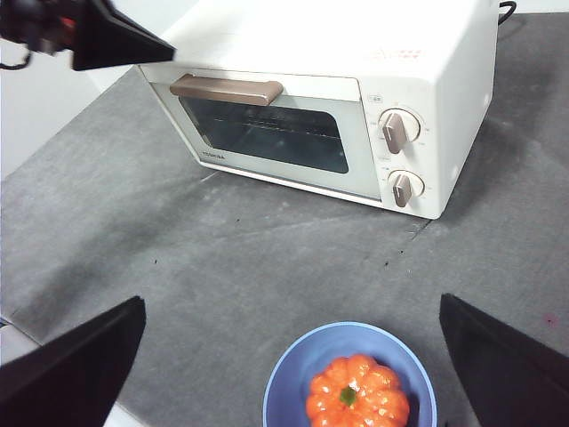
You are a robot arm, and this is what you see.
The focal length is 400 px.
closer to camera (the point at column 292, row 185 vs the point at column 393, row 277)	the point at column 393, row 277
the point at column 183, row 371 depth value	43.0 cm
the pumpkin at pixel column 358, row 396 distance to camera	31.4 cm
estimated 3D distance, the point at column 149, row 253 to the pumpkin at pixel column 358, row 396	35.9 cm
